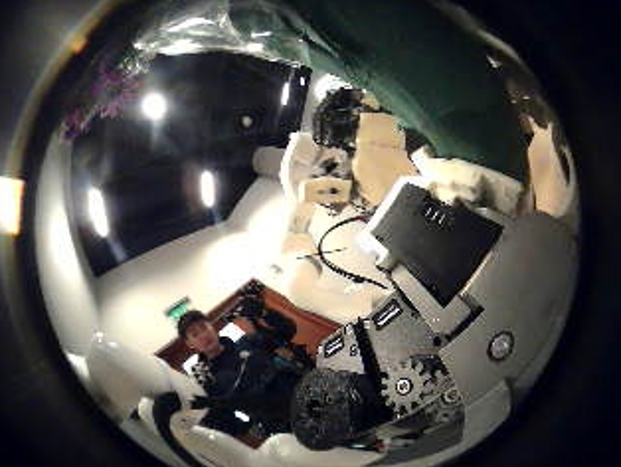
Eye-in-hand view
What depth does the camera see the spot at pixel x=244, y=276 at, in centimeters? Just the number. 164.4
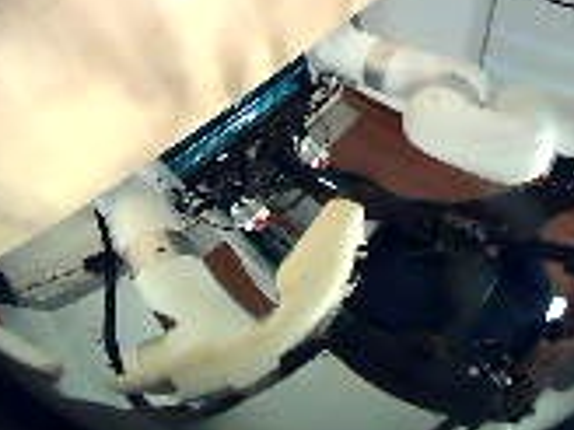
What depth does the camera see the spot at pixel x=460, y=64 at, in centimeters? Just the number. 30.8
